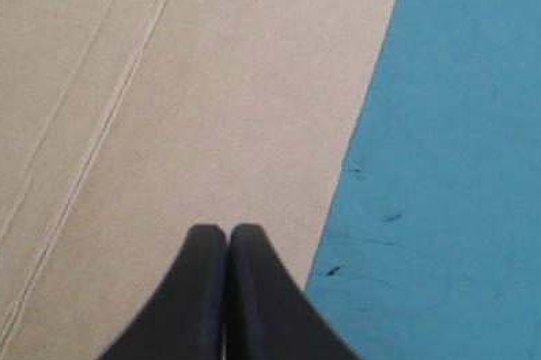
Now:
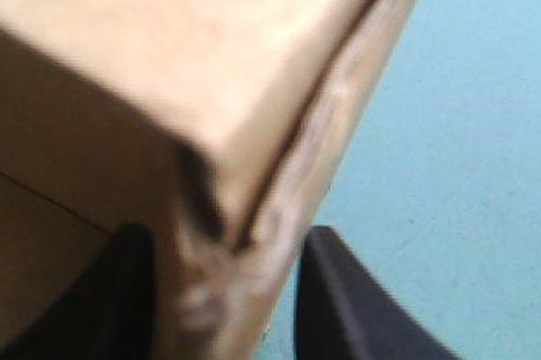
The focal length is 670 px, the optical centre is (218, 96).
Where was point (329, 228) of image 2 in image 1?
on the gripper
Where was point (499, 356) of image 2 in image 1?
out of view
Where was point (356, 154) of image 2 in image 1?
out of view
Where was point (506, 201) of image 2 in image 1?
out of view
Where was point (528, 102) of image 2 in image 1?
out of view
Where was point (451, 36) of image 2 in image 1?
out of view
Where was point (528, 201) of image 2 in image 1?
out of view
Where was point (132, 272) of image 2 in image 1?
on the gripper
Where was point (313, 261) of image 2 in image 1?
on the gripper
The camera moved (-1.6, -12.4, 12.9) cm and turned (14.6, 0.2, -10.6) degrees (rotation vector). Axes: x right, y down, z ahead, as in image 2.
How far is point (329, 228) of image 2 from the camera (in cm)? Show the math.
Same point in image 1: it moves with the camera, so can't triangulate
Depth ≈ 11.5 cm
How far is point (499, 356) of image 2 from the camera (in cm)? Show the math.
Same point in image 1: out of view, so can't triangulate
Depth ≈ 23.9 cm
